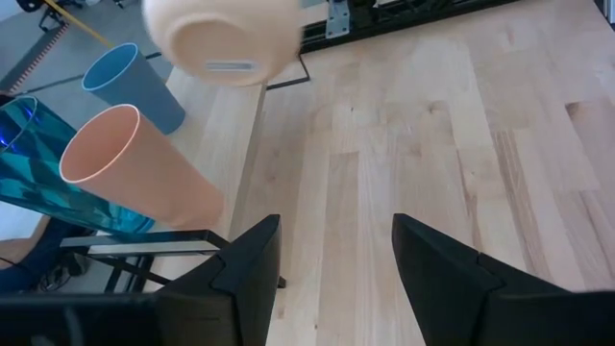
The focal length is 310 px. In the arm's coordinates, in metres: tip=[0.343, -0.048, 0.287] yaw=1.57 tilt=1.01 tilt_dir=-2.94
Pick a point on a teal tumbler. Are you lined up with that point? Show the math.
Teal tumbler: at (36, 135)
Where the gripper would land if lowered vertically: (403, 344)
Offset right in the image ≈ -0.248 m
Offset up in the image ≈ 0.127 m
Image right, in the arm's axes = (cos(yaw), sin(yaw)) = (cos(1.57), sin(1.57)) = (0.001, 1.000)
Image up, in the arm's axes = (-sin(yaw), cos(yaw)) = (-1.000, 0.001)
Move = offset right × image right + offset up × image up = -0.248 × (0.001, 1.000) + 0.127 × (-1.000, 0.001) = (-0.127, -0.248) m
Goal = tip + move = (0.343, -0.048) + (-0.127, -0.248) = (0.216, -0.296) m
Distance to move = √((-0.127)² + (-0.248)²) = 0.279 m
Lined up (within 0.02 m)? 0.279 ≥ 0.02, so no
